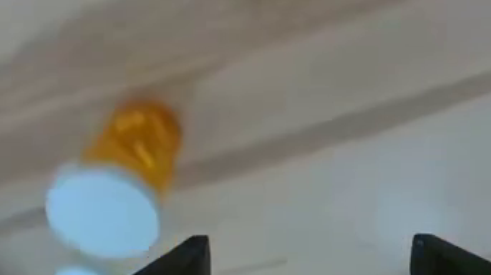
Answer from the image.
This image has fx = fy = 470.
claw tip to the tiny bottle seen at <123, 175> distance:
4 in
